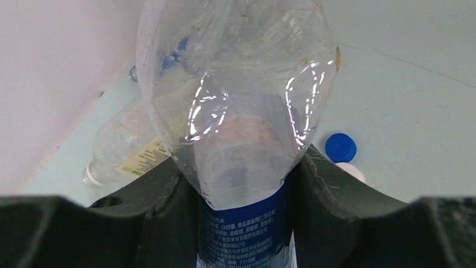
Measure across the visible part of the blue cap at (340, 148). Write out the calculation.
Physical size ≈ 3.1 cm
Endpoints: (325, 148), (356, 148)
Size in pixels = 356 - 325 = 31 px
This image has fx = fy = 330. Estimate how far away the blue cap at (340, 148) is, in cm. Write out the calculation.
Depth = focal length × physical size / size in pixels = 330 × 3.1 / 31 = 33.0 cm
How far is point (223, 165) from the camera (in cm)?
8.7
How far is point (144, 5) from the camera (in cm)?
64.4
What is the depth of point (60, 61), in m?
0.601
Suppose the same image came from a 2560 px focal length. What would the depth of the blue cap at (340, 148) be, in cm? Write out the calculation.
Depth = focal length × physical size / size in pixels = 2560 × 3.1 / 31 = 256.0 cm
